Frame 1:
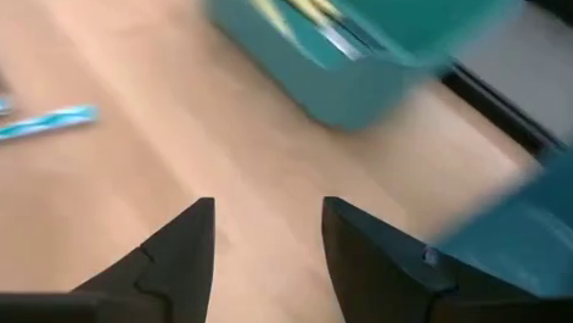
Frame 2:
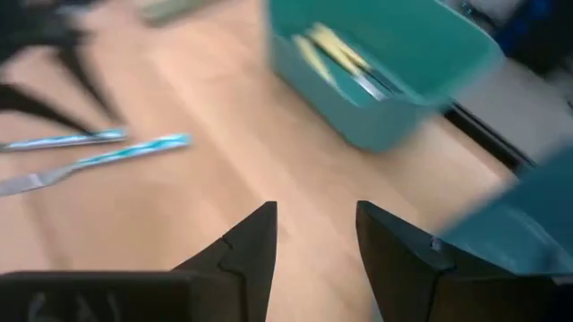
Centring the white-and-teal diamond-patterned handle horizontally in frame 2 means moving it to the right.
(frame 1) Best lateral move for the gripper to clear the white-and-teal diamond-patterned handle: right.
